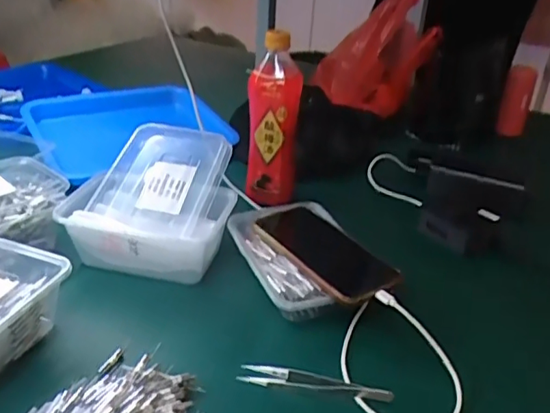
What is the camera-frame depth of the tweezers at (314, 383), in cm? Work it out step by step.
Opposite edges: (237, 376), (394, 397)
Actual span across the line of sight ~ 13.1 cm
Span in the image = sqrt((394 - 237)**2 + (397 - 376)**2) = 158 px
Focal length ~ 550 px
Distance = focal length * actual span / span in the image = 550 * 13.1 / 158 = 45.6 cm
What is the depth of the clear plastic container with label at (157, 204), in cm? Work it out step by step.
Opposite edges: (54, 209), (233, 209)
Actual span across the line of sight ~ 20.4 cm
Span in the image = 233 - 54 = 179 px
Distance = focal length * actual span / span in the image = 550 * 20.4 / 179 = 62.7 cm
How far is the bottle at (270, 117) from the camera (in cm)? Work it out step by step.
Opposite edges: (276, 29), (272, 205)
Actual span across the line of sight ~ 22.1 cm
Span in the image = sqrt((276 - 272)**2 + (205 - 29)**2) = 176 px
Distance = focal length * actual span / span in the image = 550 * 22.1 / 176 = 69.1 cm
